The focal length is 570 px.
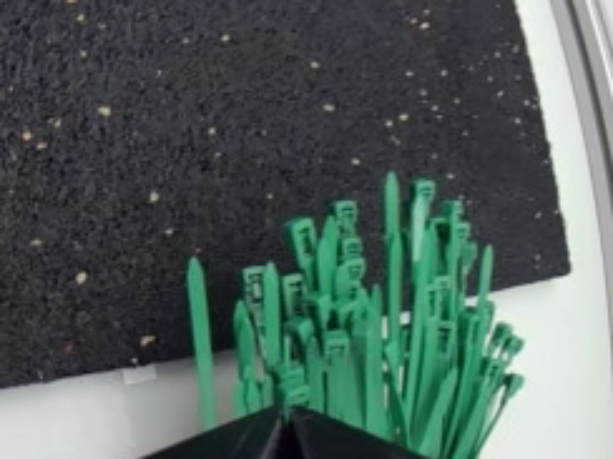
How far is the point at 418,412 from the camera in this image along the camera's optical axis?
0.654ft

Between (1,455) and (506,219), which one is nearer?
(1,455)

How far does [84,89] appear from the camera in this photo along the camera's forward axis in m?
0.228

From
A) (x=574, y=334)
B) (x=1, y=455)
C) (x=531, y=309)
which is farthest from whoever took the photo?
(x=574, y=334)

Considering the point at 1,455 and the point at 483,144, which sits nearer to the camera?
the point at 1,455

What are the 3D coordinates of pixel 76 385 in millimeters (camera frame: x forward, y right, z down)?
(217, -95, 64)

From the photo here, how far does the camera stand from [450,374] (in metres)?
0.205

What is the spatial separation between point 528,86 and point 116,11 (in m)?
0.294

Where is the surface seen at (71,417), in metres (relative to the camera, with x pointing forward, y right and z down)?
(0.215, -0.098, 0.078)

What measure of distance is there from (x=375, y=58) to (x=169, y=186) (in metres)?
0.146

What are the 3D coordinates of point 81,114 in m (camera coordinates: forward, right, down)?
(0.226, -0.095, -0.050)

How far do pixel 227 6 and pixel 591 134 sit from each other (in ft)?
1.110

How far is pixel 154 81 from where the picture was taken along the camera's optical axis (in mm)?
245

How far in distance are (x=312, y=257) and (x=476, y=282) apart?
186mm

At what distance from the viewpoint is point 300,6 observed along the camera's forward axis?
29.4cm

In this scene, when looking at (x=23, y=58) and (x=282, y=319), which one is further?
(x=23, y=58)

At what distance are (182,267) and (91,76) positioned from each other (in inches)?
3.66

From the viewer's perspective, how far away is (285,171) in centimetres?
27.5

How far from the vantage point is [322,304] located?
0.558ft

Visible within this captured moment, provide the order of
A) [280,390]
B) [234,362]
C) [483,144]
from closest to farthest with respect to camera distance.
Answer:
[280,390] < [234,362] < [483,144]

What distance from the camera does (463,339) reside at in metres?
0.209

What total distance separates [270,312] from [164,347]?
8.6 cm

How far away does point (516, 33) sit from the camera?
397 millimetres
